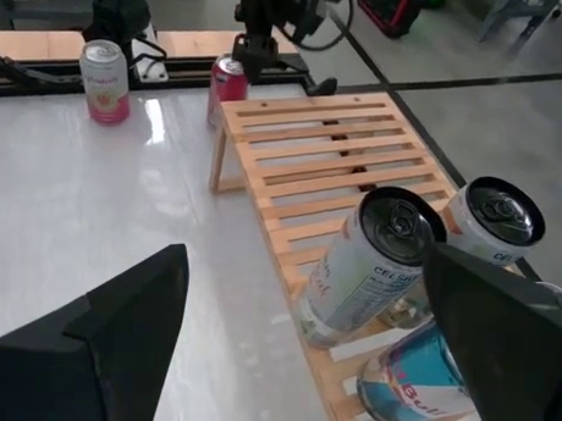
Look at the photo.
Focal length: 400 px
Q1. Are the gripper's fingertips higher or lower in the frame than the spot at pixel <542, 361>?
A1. Higher

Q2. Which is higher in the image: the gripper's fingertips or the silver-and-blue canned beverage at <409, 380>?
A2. The gripper's fingertips

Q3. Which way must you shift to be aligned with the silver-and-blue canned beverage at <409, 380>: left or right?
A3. Right

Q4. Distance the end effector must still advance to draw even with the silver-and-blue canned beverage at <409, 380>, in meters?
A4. 0.096 meters

